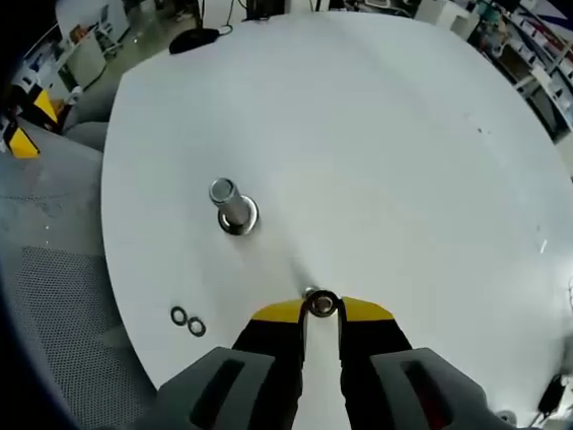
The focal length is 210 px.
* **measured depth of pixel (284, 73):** 11 in
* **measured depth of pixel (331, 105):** 10 in
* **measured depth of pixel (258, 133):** 9 in
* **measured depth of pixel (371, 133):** 9 in
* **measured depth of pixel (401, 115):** 9 in
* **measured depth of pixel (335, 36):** 12 in
